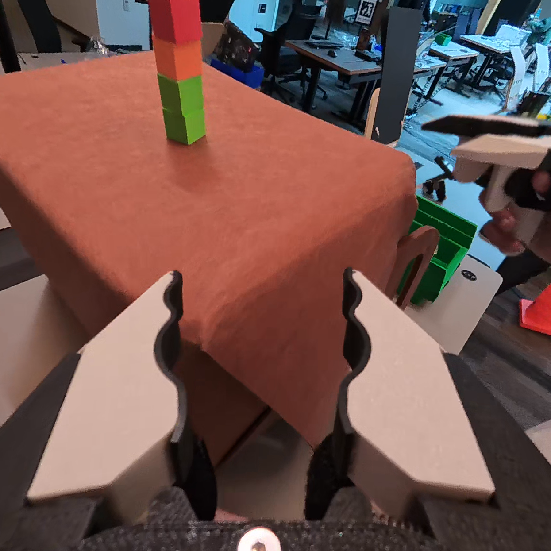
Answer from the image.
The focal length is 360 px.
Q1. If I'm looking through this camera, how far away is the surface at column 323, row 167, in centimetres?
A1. 30.3 cm.

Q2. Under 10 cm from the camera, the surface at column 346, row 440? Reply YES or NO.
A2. YES.

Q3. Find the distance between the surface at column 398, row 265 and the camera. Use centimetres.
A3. 35.9 cm.

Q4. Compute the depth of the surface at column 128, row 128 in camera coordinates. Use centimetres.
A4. 32.8 cm.

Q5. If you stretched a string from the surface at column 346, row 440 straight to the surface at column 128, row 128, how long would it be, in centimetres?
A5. 33.8 cm.

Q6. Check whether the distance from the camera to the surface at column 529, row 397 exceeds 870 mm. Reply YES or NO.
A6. YES.

